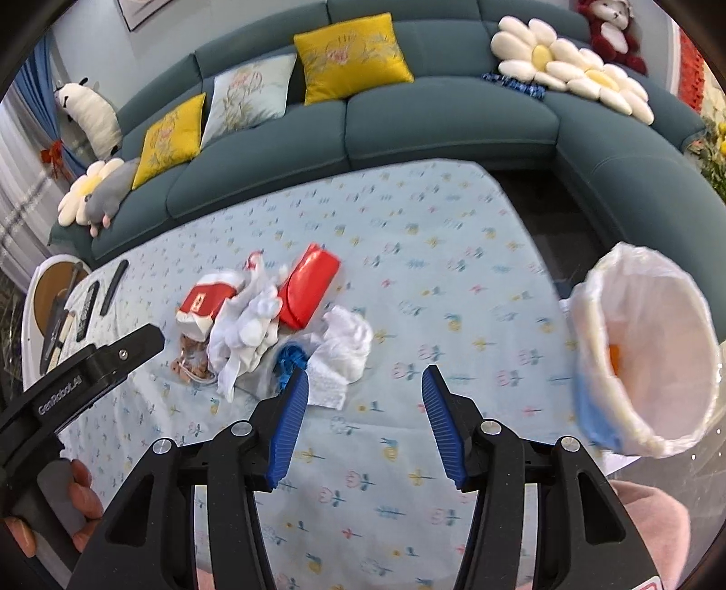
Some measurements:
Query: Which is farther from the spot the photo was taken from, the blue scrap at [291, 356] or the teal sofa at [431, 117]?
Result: I'd go with the teal sofa.
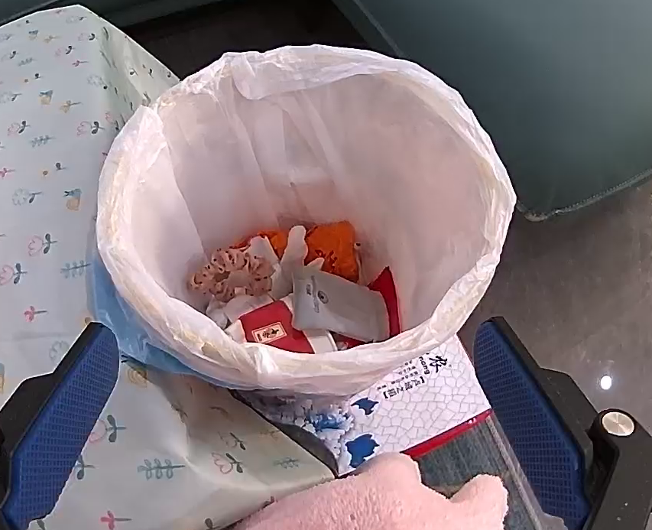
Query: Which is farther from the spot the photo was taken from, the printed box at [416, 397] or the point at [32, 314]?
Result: I'd go with the printed box at [416, 397].
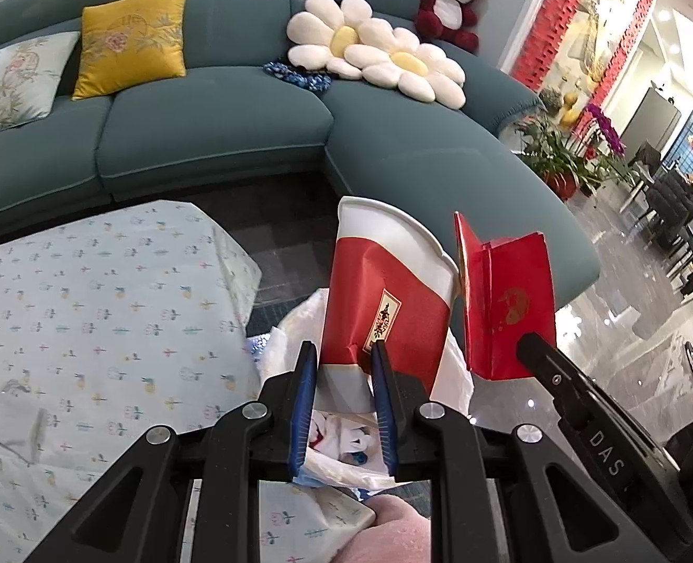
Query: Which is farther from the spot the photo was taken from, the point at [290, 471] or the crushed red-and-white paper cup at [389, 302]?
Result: I'd go with the crushed red-and-white paper cup at [389, 302].
